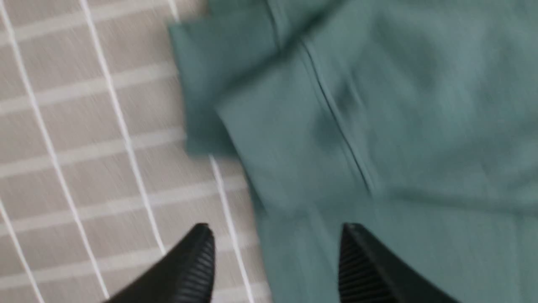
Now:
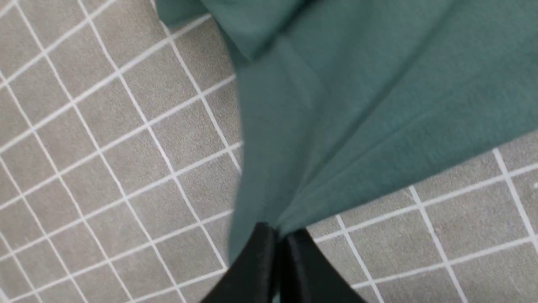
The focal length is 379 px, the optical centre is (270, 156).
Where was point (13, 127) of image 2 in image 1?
[9, 291]
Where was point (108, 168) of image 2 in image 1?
out of view
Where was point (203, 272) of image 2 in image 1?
out of view
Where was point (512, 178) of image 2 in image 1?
out of view
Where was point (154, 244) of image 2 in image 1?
out of view
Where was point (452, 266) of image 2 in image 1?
out of view
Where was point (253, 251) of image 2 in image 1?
on the gripper
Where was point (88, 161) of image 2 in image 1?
out of view
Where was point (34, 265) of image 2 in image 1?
out of view
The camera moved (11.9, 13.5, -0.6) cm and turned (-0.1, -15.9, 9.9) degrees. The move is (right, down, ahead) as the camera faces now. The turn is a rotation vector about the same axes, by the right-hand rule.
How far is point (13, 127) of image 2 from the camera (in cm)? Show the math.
Match in image 1: (9, 291)
Lens distortion: small
Corrected for the turn = (9, 291) rotated by (0.1, 15.9, -9.9) degrees = (164, 303)
Parallax in y = 303 - 127 = 176 px
Pixels from centre = 303 - 156 = 147 px
Depth = (focal length * move down - pixels from centre * move ahead) / parallax = (379 * 13.5 - 147 * (-0.6)) / 176 = (5116.5 - (-88.2)) / 176 = 5204.7 / 176 = 29.6 cm
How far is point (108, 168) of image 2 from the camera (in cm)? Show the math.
Match in image 1: out of view, so can't triangulate
Depth ≈ 28.0 cm
